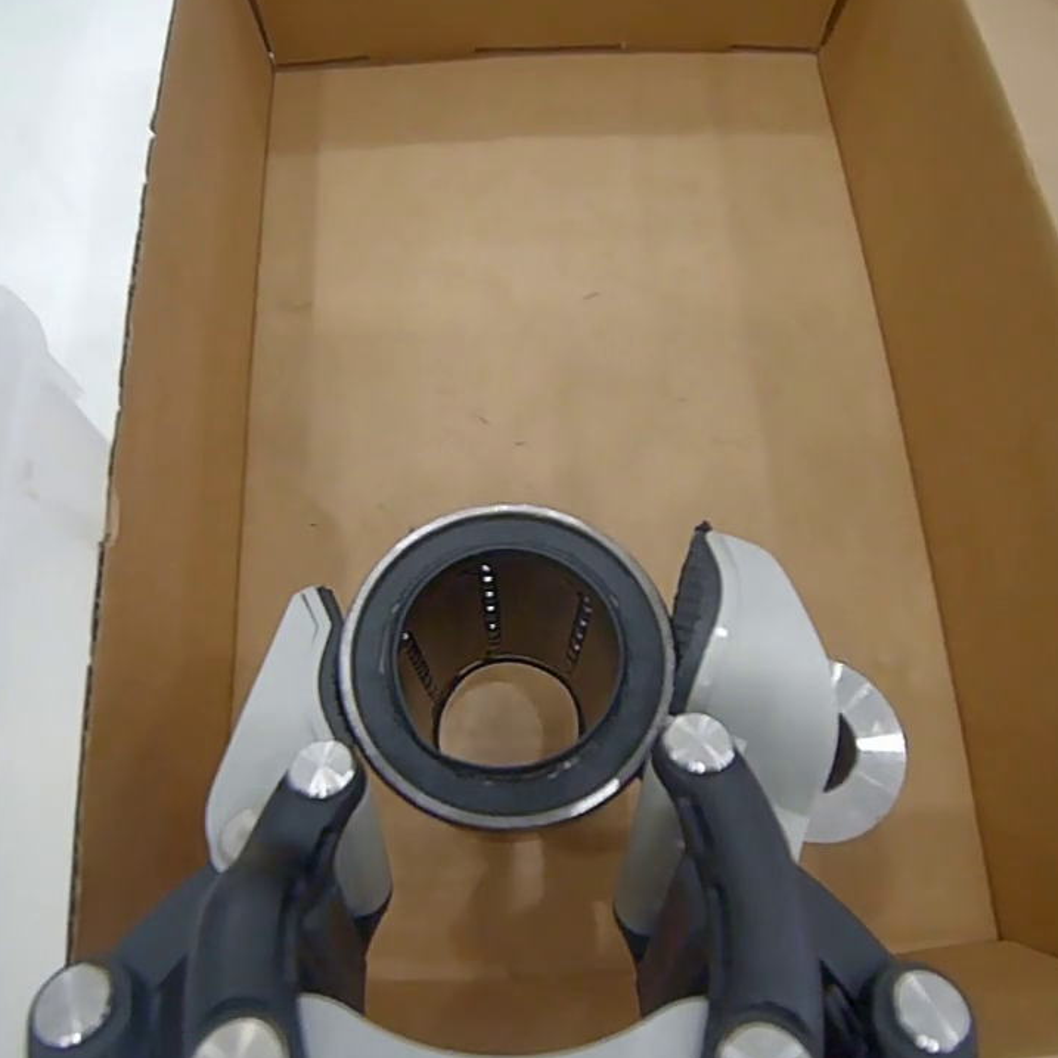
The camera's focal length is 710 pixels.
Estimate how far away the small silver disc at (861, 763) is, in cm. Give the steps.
True size ≈ 3.2 cm
Edges: (850, 840), (873, 685)
Apparent size = sqrt((873 - 850)^2 + (840 - 685)^2) = 157 px
Distance = focal length * true size / apparent size = 710 * 3.2 / 157 = 14.5 cm
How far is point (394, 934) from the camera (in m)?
0.18
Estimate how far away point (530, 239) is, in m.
0.23
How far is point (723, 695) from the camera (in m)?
0.10
